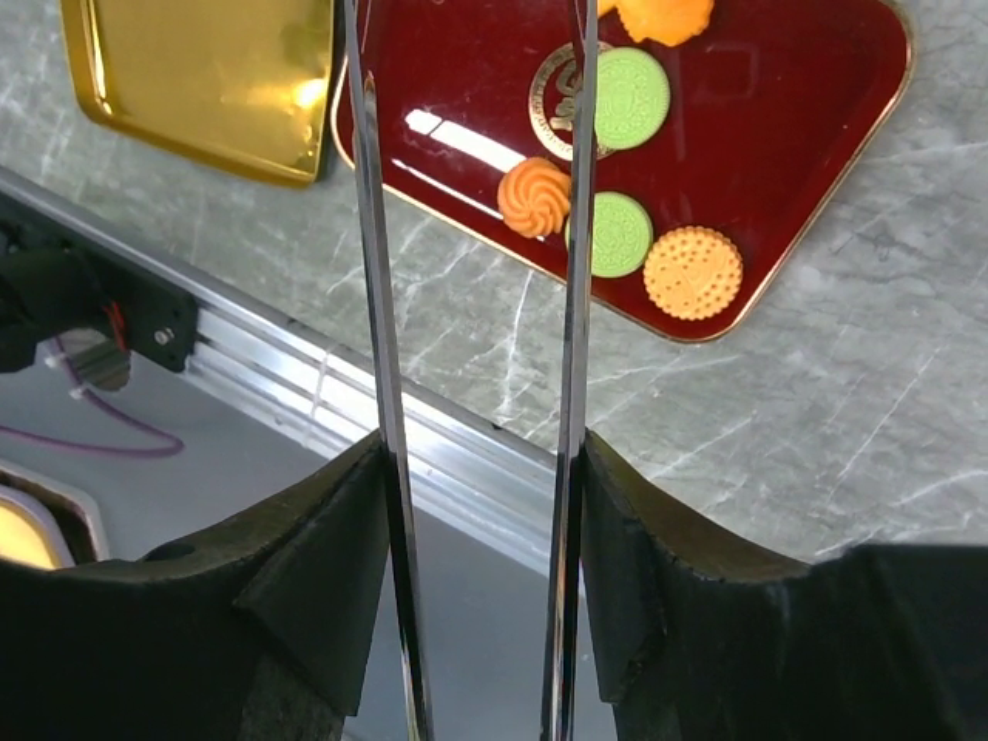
Centering the tool tip on the shiny gold square tray @ (x=203, y=79) calls for a sideways translation of 17.7 centimetres left.
Only counting the approach direction, the shiny gold square tray @ (x=203, y=79) is forward of the fingertip plane by 27.8 centimetres.
